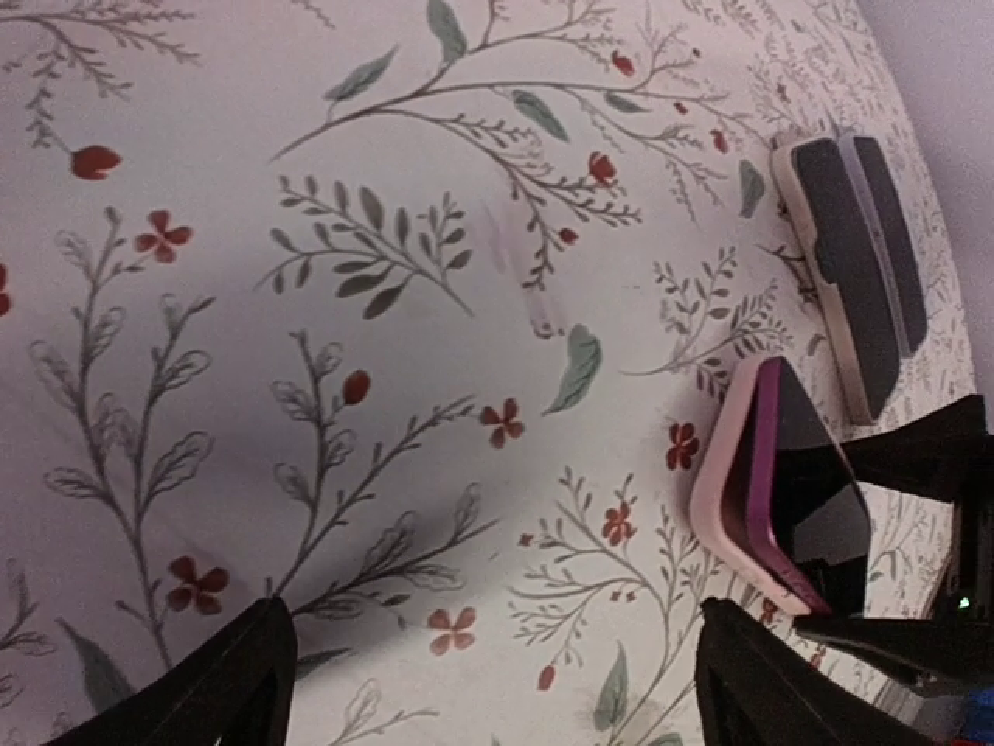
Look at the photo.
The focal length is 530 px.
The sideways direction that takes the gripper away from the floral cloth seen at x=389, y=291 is right.
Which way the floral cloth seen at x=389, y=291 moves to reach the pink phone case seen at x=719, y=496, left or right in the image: right.
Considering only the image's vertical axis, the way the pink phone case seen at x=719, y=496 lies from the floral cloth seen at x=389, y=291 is down.
